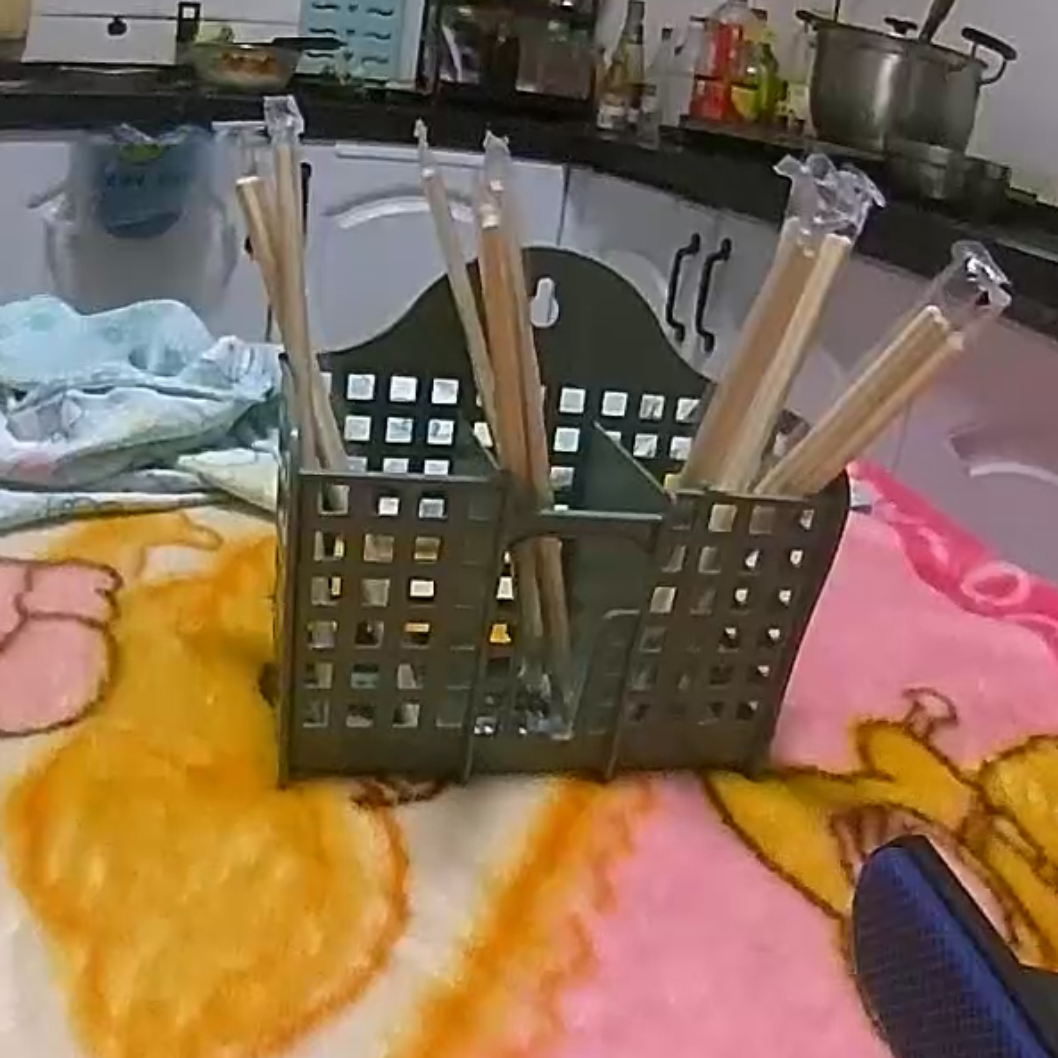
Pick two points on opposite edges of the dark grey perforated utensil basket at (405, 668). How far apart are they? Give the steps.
Actual size ≈ 17.4 cm
Opposite edges: (558, 250), (563, 771)
Size in pixels = √((563 - 558)² + (771 - 250)²) = 521 px
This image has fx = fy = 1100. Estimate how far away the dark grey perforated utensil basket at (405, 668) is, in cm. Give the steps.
Distance = focal length · actual size / size in pixels = 1100 · 17.4 / 521 = 36.7 cm
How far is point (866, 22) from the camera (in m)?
1.587
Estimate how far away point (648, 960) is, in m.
0.283
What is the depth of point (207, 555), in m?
0.484
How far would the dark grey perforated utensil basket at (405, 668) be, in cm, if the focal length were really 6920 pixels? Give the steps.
Distance = focal length · actual size / size in pixels = 6920 · 17.4 / 521 = 231.1 cm
